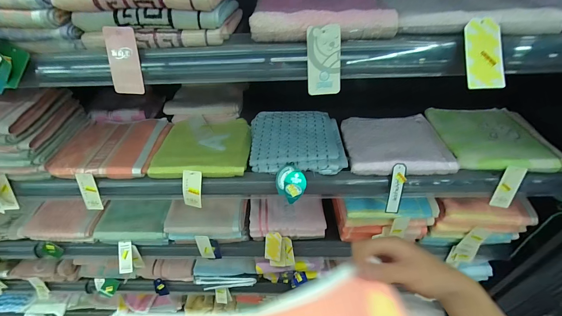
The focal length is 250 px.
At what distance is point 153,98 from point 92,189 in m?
0.301

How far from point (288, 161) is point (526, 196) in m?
0.532

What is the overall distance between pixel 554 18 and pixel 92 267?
47.31 inches

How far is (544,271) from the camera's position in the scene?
617 mm

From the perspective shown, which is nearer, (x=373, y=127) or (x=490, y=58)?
(x=490, y=58)

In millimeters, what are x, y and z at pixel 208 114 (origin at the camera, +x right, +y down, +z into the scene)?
(-173, -103, 605)

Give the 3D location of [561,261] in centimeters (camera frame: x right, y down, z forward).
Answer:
(63.4, 23.5, 57.1)

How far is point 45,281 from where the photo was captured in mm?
858

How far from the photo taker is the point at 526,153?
0.457 m

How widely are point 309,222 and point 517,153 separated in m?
0.422

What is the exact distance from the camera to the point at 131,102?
2.237ft

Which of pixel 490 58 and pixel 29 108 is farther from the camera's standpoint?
pixel 29 108

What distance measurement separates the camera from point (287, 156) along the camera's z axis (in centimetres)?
48.5

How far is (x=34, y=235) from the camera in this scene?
68.5 centimetres

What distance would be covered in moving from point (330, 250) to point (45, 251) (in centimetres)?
77.0

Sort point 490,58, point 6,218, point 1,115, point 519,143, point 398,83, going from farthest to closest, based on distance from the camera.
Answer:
point 6,218 → point 398,83 → point 519,143 → point 1,115 → point 490,58

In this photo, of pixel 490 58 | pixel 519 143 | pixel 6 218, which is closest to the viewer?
pixel 490 58

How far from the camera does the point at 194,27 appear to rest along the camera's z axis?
31.6 centimetres

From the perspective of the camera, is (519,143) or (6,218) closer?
(519,143)

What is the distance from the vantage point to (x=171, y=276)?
83.4 cm

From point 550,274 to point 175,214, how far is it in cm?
93.4

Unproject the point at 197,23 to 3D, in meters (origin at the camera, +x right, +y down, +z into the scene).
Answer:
(-0.103, -0.167, 0.312)

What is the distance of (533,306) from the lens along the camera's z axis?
0.715 metres
